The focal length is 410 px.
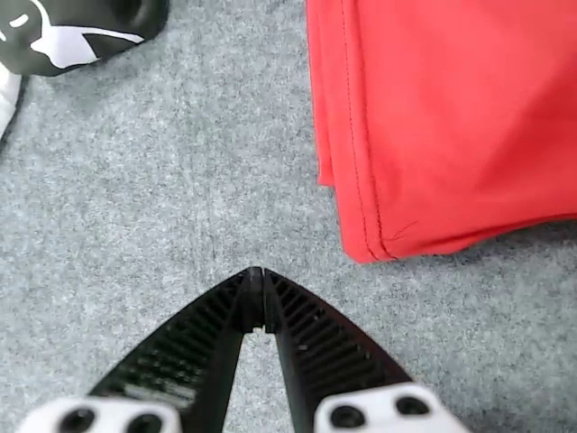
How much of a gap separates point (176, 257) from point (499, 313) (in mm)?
158

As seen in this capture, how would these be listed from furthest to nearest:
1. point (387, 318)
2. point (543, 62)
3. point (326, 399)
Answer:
1. point (387, 318)
2. point (543, 62)
3. point (326, 399)

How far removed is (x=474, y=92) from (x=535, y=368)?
0.387 ft

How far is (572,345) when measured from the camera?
0.169 m

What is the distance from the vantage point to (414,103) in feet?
0.581

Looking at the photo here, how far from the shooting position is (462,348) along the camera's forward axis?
0.595 feet

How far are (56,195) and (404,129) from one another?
20.0 centimetres

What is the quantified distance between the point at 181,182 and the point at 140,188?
2.6cm

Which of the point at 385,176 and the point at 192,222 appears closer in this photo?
the point at 385,176

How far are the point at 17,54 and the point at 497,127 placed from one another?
223mm

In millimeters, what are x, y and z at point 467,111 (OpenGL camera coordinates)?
(77, 42, -168)

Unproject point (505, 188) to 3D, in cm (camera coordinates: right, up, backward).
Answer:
(8.8, 1.0, -16.0)

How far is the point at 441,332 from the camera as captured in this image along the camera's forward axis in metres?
0.184

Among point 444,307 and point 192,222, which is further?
point 192,222

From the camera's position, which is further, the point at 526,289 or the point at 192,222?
the point at 192,222

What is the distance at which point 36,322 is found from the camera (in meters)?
0.248

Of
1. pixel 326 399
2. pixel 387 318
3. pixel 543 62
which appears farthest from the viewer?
pixel 387 318

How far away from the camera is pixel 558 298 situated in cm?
17.1

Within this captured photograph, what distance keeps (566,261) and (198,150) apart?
17.8 centimetres

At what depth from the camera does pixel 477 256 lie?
0.180 m

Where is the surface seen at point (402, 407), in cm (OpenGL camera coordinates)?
(2.3, -3.6, -7.8)

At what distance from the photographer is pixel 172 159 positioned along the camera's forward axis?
224 millimetres

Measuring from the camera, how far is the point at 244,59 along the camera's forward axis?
0.213 metres
